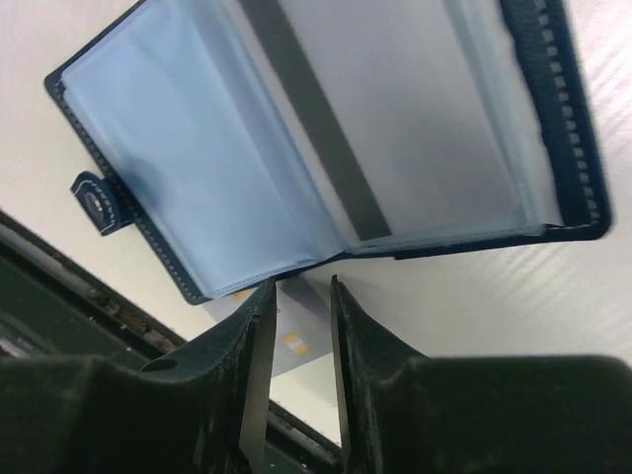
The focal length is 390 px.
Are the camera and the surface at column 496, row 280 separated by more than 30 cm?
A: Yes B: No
B
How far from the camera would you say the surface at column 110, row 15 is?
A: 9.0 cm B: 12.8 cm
B
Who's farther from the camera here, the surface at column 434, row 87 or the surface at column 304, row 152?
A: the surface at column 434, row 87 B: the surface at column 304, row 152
B
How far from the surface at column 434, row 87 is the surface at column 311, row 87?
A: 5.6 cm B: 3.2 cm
B
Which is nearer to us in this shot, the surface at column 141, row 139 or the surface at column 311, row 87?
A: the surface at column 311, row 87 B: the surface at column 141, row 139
A
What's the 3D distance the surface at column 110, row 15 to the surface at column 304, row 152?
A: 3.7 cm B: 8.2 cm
B
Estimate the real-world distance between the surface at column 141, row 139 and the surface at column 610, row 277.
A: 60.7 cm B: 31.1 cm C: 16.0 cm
C
